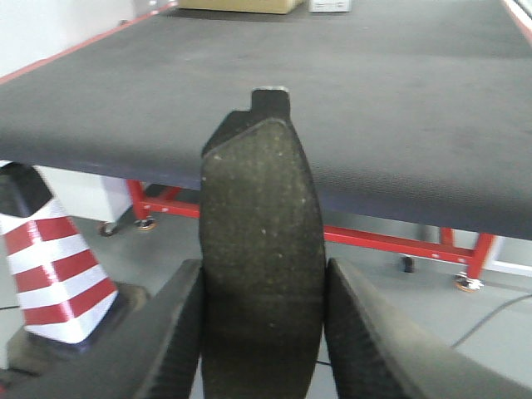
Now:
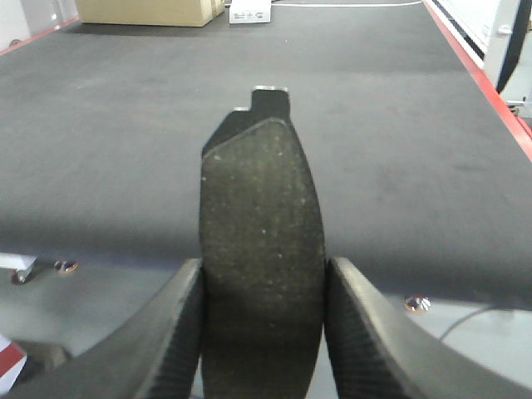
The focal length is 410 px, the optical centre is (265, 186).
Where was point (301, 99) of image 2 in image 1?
[382, 74]
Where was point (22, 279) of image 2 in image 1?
[108, 232]
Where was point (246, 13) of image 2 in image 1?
[327, 3]
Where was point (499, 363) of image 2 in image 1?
out of view
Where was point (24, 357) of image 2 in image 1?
[115, 291]
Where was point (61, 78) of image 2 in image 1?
[170, 51]
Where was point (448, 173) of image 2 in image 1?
[519, 136]
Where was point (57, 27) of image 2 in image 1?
[155, 11]
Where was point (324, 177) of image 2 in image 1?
[406, 133]
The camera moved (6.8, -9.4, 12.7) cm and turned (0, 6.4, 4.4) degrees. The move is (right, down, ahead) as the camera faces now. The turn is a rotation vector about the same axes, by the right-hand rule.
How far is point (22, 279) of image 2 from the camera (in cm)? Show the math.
Match in image 1: (108, 232)
Lens distortion: small
Without the rotation = (108, 232) rotated by (0, -6.4, -4.4) degrees = (57, 249)
Disparity in x = 57 − 22 = 35 px
Pixels from centre = 57 − 265 = -208 px
Depth = (focal length × move right − pixels from centre × move ahead) / disparity = (410 × 6.8 − (-208) × 12.7) / 35 = (2788 − (-2641.6)) / 35 = 5429.6 / 35 = 155.1 cm
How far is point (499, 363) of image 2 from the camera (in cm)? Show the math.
Match in image 1: out of view, so can't triangulate
Depth ≈ 121.0 cm
